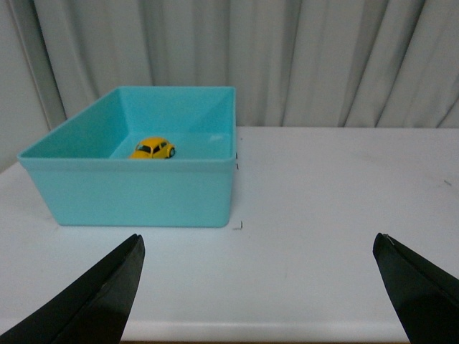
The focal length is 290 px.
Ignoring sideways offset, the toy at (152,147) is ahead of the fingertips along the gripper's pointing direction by 390 mm.
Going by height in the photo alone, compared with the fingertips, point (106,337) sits lower.
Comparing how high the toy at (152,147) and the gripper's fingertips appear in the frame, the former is higher.
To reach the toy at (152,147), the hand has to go left.
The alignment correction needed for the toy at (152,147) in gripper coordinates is 145 mm left and 141 mm down.
